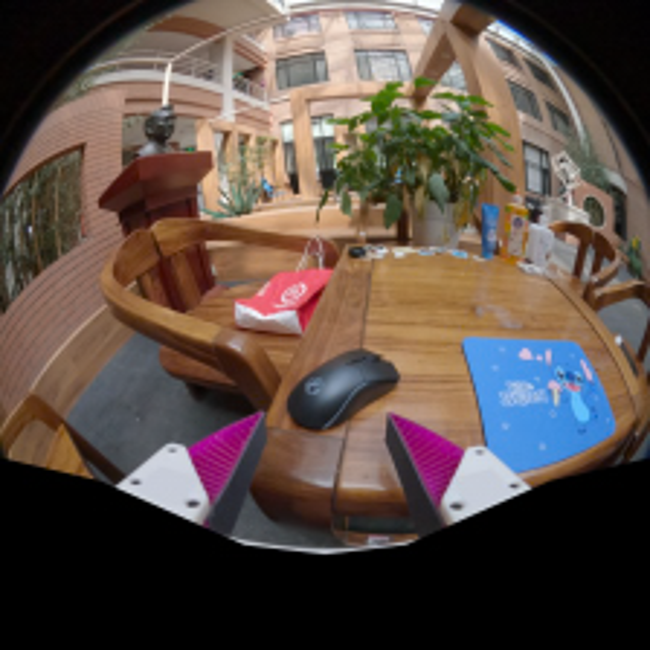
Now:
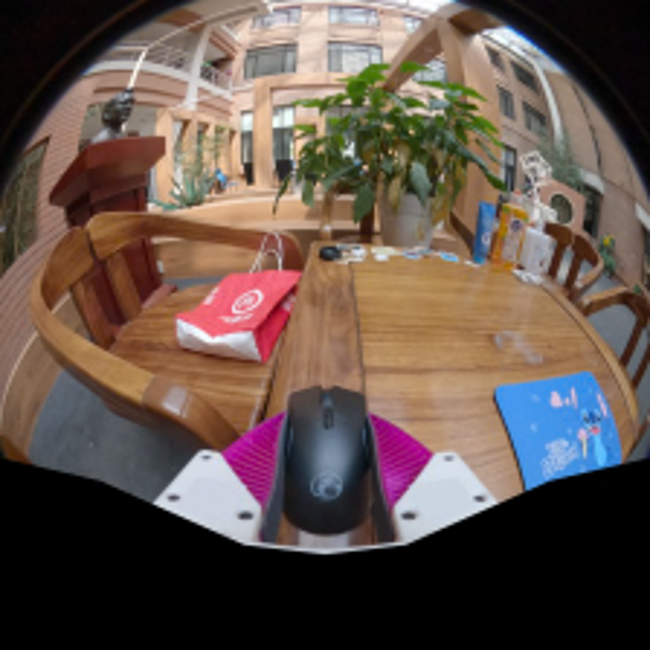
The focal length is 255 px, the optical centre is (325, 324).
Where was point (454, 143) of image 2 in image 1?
[467, 152]
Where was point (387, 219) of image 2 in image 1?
[416, 225]
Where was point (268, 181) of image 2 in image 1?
[313, 190]
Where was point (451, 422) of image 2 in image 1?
[421, 354]
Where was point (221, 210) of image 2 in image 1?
[270, 218]
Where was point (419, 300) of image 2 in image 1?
[420, 283]
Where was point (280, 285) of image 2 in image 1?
[319, 280]
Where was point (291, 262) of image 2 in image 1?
[329, 262]
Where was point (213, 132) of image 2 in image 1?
[255, 143]
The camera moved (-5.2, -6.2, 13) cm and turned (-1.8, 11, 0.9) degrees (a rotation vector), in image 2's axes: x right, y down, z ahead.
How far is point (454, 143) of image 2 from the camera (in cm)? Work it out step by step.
Match in image 1: (467, 152)
Lens distortion: too large to triangulate
Depth by eye ≈ 62.1 cm
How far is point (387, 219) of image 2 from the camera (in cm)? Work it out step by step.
Match in image 1: (416, 225)
Lens distortion: too large to triangulate
Depth by eye ≈ 96.1 cm
